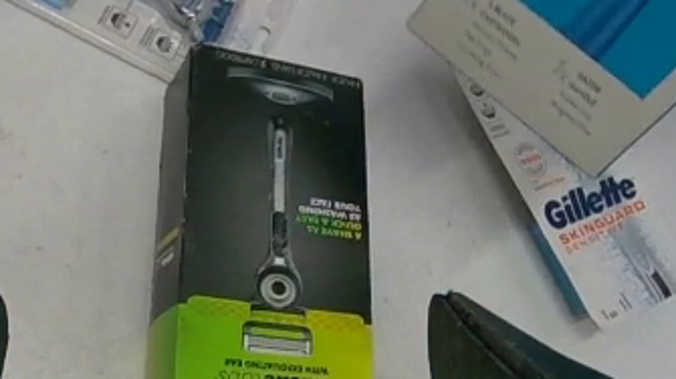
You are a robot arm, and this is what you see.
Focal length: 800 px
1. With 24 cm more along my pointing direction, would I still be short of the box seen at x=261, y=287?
No
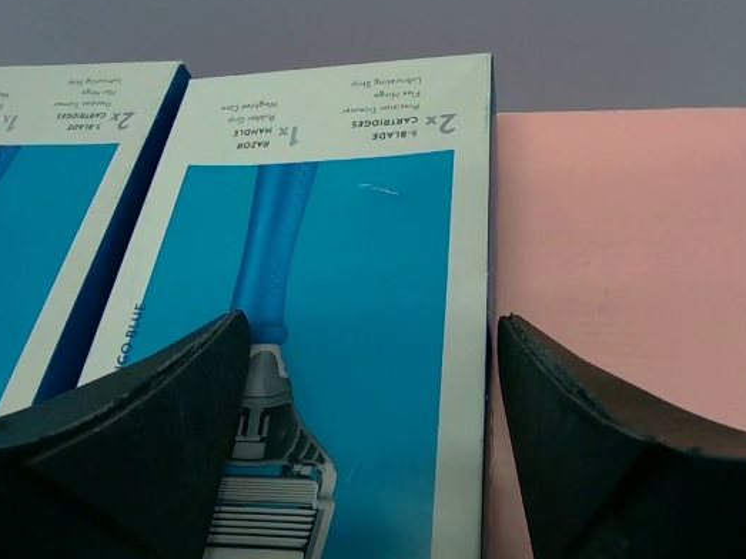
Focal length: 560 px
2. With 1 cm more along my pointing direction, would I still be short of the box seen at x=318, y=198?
Yes
